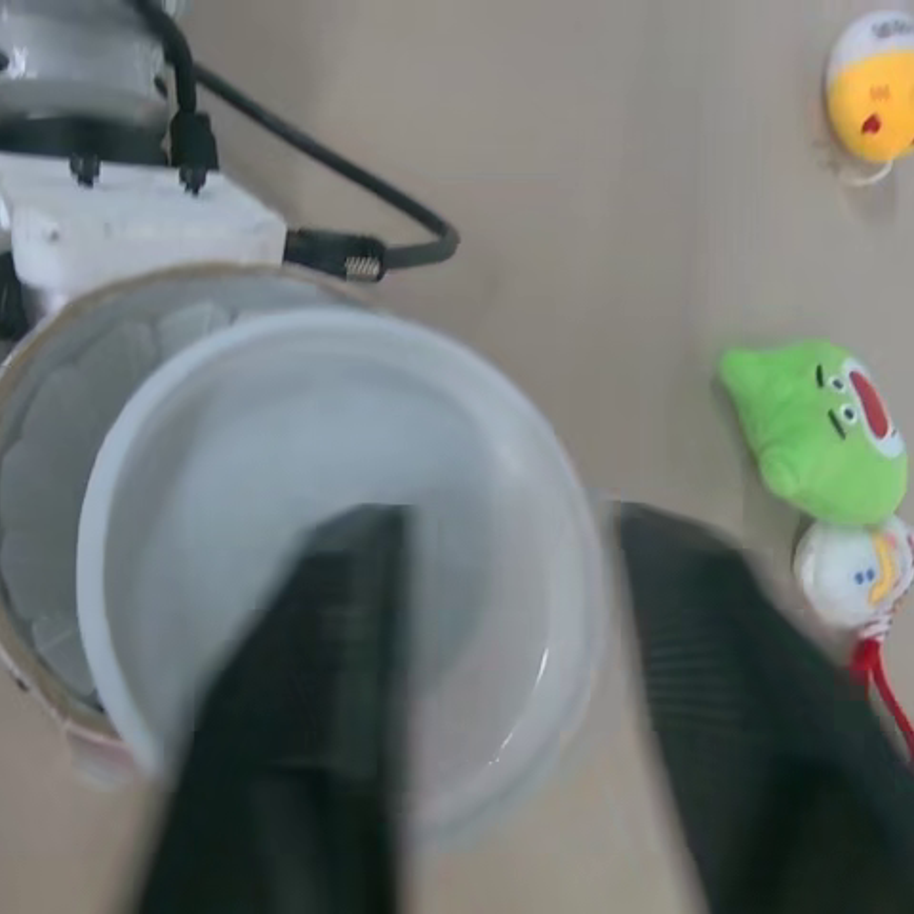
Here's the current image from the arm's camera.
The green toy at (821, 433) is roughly 7 cm across.
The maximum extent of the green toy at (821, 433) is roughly 9 cm.
